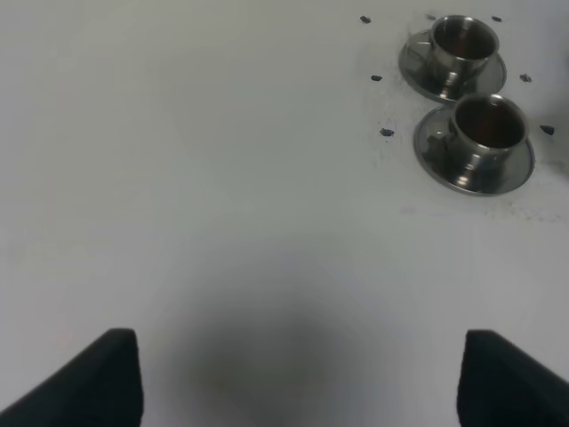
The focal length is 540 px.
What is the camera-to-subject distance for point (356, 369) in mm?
335

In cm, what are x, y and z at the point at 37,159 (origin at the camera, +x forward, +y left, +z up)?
(40.4, 18.7, 4.2)

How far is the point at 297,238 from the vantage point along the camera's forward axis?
382 millimetres

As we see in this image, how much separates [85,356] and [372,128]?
14.55 inches

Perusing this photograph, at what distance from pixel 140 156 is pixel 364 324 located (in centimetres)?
20.8

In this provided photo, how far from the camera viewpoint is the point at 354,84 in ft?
1.538

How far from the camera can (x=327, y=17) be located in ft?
1.688

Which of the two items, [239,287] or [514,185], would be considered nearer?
[239,287]

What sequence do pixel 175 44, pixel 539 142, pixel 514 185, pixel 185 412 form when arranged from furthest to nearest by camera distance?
pixel 175 44
pixel 539 142
pixel 514 185
pixel 185 412

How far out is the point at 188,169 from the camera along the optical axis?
408mm

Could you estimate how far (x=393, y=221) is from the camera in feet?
1.297

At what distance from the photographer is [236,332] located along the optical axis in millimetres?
343

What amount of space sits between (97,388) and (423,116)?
1.321 ft

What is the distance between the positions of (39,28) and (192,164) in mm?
206

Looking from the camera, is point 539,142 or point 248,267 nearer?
point 248,267

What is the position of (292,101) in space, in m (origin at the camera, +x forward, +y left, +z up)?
(0.453, -0.002, 0.097)

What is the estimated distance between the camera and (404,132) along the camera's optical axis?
1.451ft

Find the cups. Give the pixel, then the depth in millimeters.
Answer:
(484, 129), 411 millimeters
